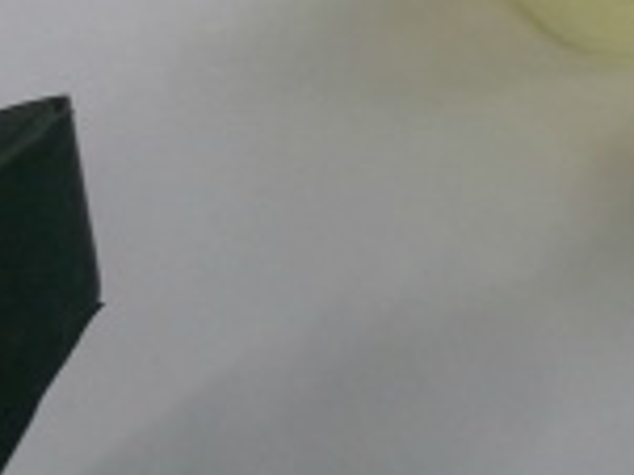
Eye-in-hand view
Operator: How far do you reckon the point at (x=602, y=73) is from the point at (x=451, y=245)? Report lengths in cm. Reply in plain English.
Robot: The direct distance between the point at (x=602, y=73) and the point at (x=451, y=245) works out to 4.3 centimetres.
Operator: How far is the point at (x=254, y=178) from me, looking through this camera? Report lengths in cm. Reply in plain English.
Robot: Measured from the camera, the point at (x=254, y=178) is 14.9 centimetres away.
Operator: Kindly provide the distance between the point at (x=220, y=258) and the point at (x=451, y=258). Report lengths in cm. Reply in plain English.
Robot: Measured point to point, the point at (x=220, y=258) and the point at (x=451, y=258) are 3.6 centimetres apart.
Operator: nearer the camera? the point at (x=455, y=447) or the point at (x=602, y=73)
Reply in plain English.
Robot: Of the point at (x=455, y=447) and the point at (x=602, y=73), the shallower in depth is the point at (x=455, y=447).
